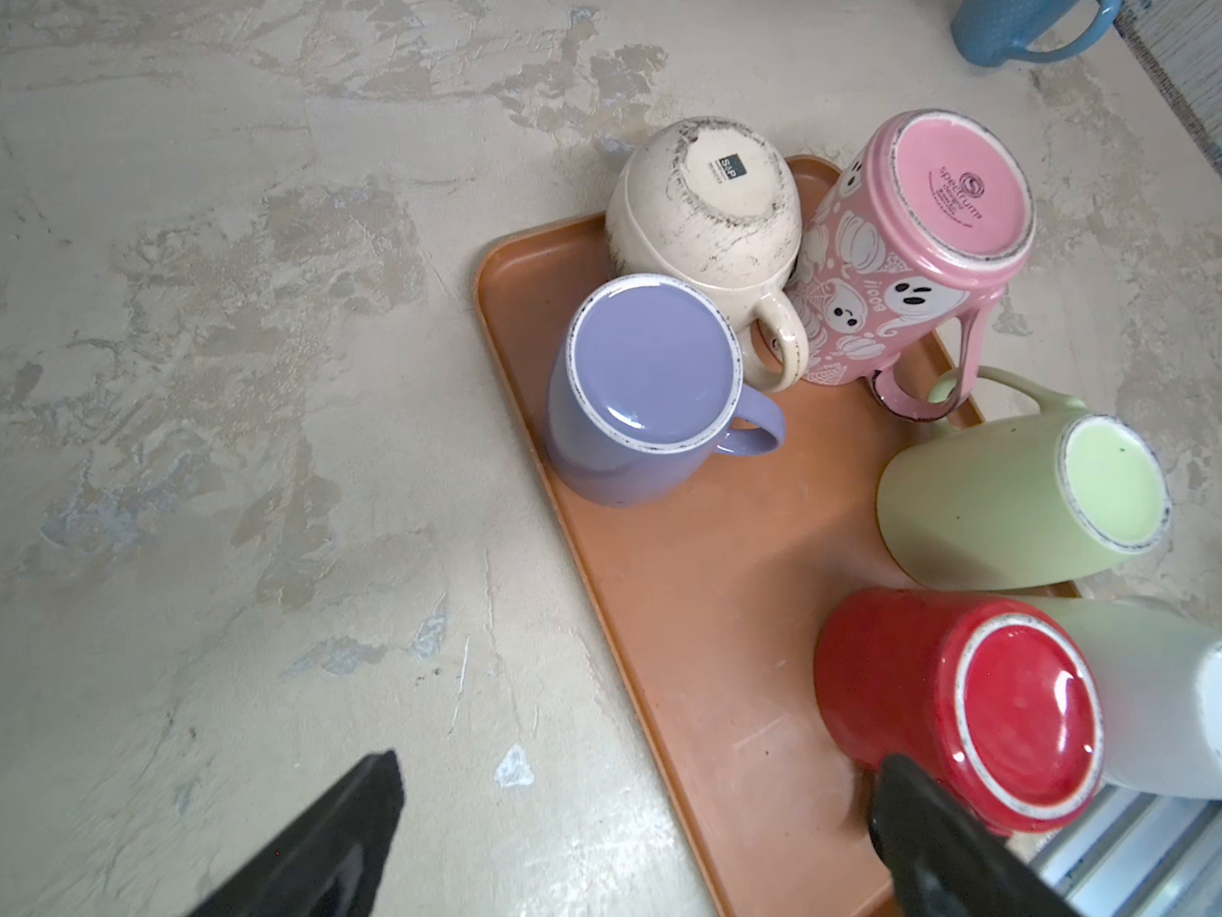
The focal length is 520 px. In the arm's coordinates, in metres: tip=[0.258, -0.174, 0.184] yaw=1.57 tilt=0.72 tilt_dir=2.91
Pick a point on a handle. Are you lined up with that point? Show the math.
Handle: pixel (742, 442)
Going straight down, the gripper lands at: (567, 630)
Offset right in the image ≈ 0.089 m
Offset up in the image ≈ 0.089 m
Image right, in the arm's axes = (cos(yaw), sin(yaw)) = (cos(1.57), sin(1.57)) = (0.001, 1.000)
Image up, in the arm's axes = (-sin(yaw), cos(yaw)) = (-1.000, 0.001)
Move = offset right × image right + offset up × image up = 0.089 × (0.001, 1.000) + 0.089 × (-1.000, 0.001) = (-0.089, 0.089) m
Goal = tip + move = (0.258, -0.174) + (-0.089, 0.089) = (0.169, -0.085) m
Length of the move = √((-0.089)² + 0.089²) = 0.126 m
Lined up (within 0.02 m)? 0.126 ≥ 0.02, so no
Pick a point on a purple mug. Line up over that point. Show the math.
Purple mug: pixel (649, 390)
Going straight down, the gripper lands at: (567, 630)
Offset right in the image ≈ 0.025 m
Offset up in the image ≈ 0.092 m
Image right, in the arm's axes = (cos(yaw), sin(yaw)) = (cos(1.57), sin(1.57)) = (0.001, 1.000)
Image up, in the arm's axes = (-sin(yaw), cos(yaw)) = (-1.000, 0.001)
Move = offset right × image right + offset up × image up = 0.025 × (0.001, 1.000) + 0.092 × (-1.000, 0.001) = (-0.092, 0.025) m
Goal = tip + move = (0.258, -0.174) + (-0.092, 0.025) = (0.166, -0.149) m
Length of the move = √((-0.092)² + 0.025²) = 0.095 m
Lined up already (within 0.02 m)? 0.095 ≥ 0.02, so no
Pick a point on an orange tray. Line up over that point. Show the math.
Orange tray: pixel (717, 571)
Going straight down, the gripper lands at: (567, 630)
Offset right in the image ≈ 0.079 m
Offset up in the image ≈ 0.026 m
Image right, in the arm's axes = (cos(yaw), sin(yaw)) = (cos(1.57), sin(1.57)) = (0.001, 1.000)
Image up, in the arm's axes = (-sin(yaw), cos(yaw)) = (-1.000, 0.001)
Move = offset right × image right + offset up × image up = 0.079 × (0.001, 1.000) + 0.026 × (-1.000, 0.001) = (-0.026, 0.079) m
Goal = tip + move = (0.258, -0.174) + (-0.026, 0.079) = (0.232, -0.095) m
Length of the move = √((-0.026)² + 0.079²) = 0.083 m
Lined up already (within 0.02 m)? 0.083 ≥ 0.02, so no
